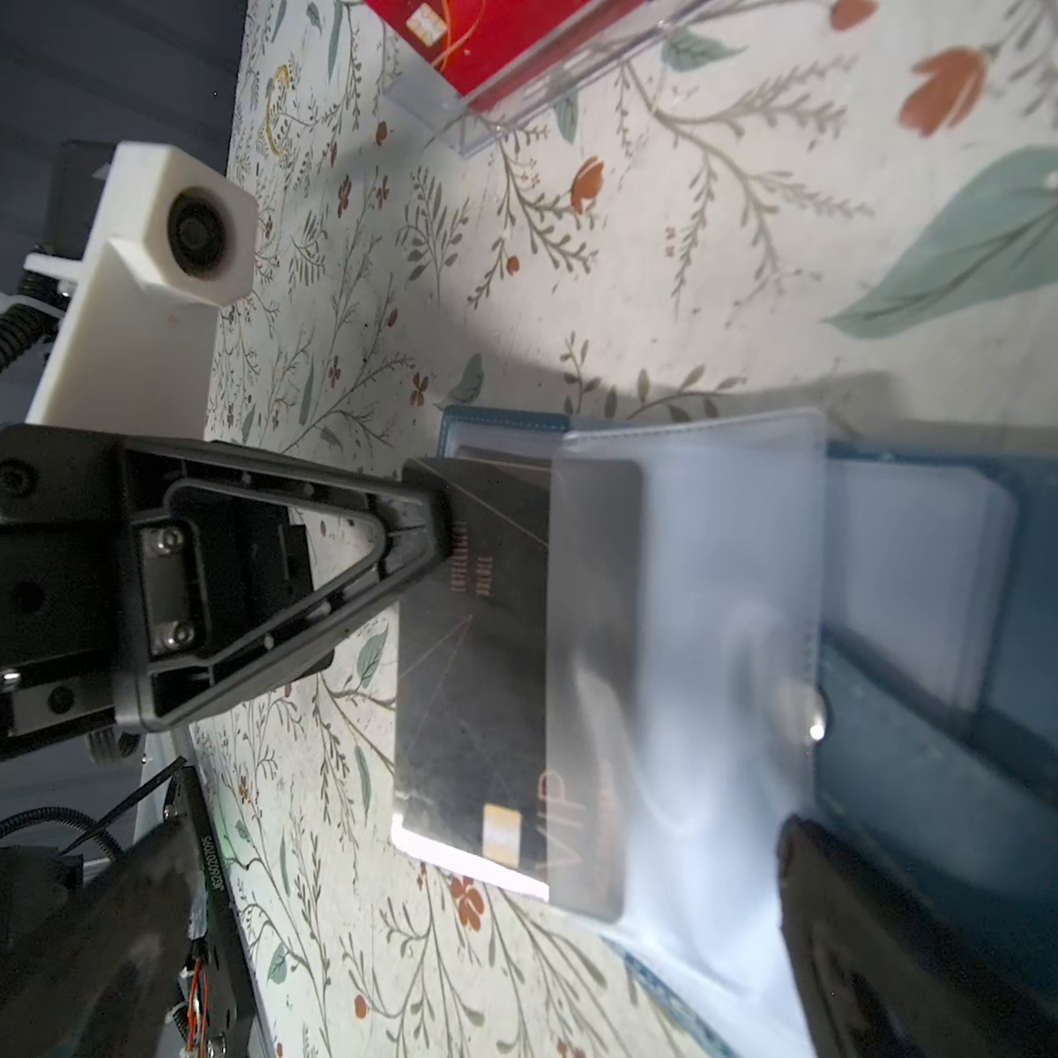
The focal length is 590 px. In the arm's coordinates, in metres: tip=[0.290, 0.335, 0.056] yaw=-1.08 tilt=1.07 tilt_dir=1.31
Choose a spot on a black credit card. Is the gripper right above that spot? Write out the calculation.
Black credit card: at (472, 697)
Spot straight below the gripper: (626, 813)
Offset right in the image ≈ -0.036 m
Offset up in the image ≈ 0.018 m
Image right, in the arm's axes = (cos(yaw), sin(yaw)) = (cos(-1.08), sin(-1.08)) = (0.471, -0.882)
Image up, in the arm's axes = (-sin(yaw), cos(yaw)) = (0.882, 0.471)
Move = offset right × image right + offset up × image up = -0.036 × (0.471, -0.882) + 0.018 × (0.882, 0.471) = (-0.001, 0.040) m
Goal = tip + move = (0.290, 0.335) + (-0.001, 0.040) = (0.289, 0.375) m
Distance to move = √((-0.001)² + 0.040²) = 0.040 m
Lined up (within 0.02 m)? 0.040 ≥ 0.02, so no
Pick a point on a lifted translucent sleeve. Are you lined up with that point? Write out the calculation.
Lifted translucent sleeve: at (701, 567)
Spot straight below the gripper: (626, 813)
Offset right in the image ≈ 0.022 m
Offset up in the image ≈ 0.043 m
Image right, in the arm's axes = (cos(yaw), sin(yaw)) = (cos(-1.08), sin(-1.08)) = (0.471, -0.882)
Image up, in the arm's axes = (-sin(yaw), cos(yaw)) = (0.882, 0.471)
Move = offset right × image right + offset up × image up = 0.022 × (0.471, -0.882) + 0.043 × (0.882, 0.471) = (0.048, 0.001) m
Goal = tip + move = (0.290, 0.335) + (0.048, 0.001) = (0.338, 0.336) m
Distance to move = √(0.048² + 0.001²) = 0.048 m
Lined up (within 0.02 m)? 0.048 ≥ 0.02, so no
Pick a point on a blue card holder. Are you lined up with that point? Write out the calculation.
Blue card holder: at (1003, 778)
Spot straight below the gripper: (626, 813)
Offset right in the image ≈ 0.058 m
Offset up in the image ≈ 0.015 m
Image right, in the arm's axes = (cos(yaw), sin(yaw)) = (cos(-1.08), sin(-1.08)) = (0.471, -0.882)
Image up, in the arm's axes = (-sin(yaw), cos(yaw)) = (0.882, 0.471)
Move = offset right × image right + offset up × image up = 0.058 × (0.471, -0.882) + 0.015 × (0.882, 0.471) = (0.041, -0.044) m
Goal = tip + move = (0.290, 0.335) + (0.041, -0.044) = (0.331, 0.291) m
Distance to move = √(0.041² + (-0.044)²) = 0.060 m
Lined up (within 0.02 m)? 0.060 ≥ 0.02, so no
